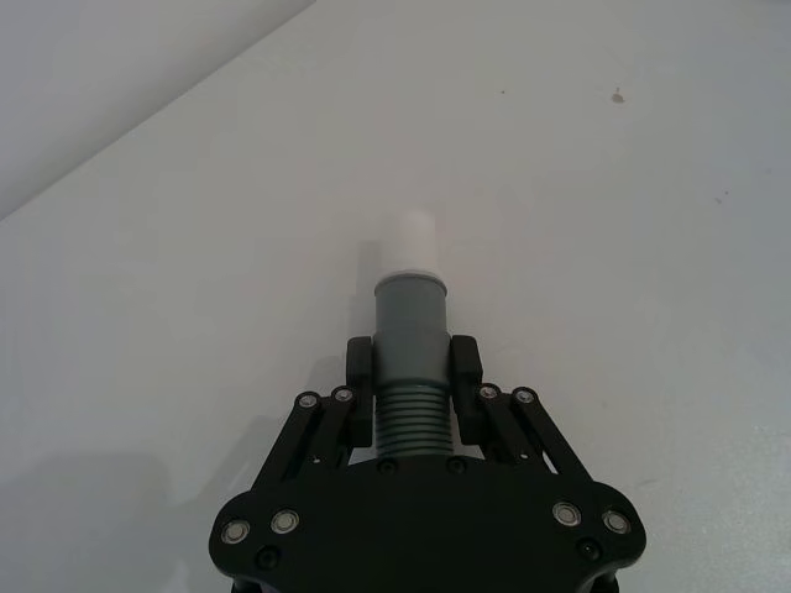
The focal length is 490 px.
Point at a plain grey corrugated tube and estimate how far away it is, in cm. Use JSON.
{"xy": [413, 340], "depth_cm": 15.1}
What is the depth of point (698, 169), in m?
0.20
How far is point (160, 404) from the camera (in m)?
0.15
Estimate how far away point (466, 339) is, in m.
0.15
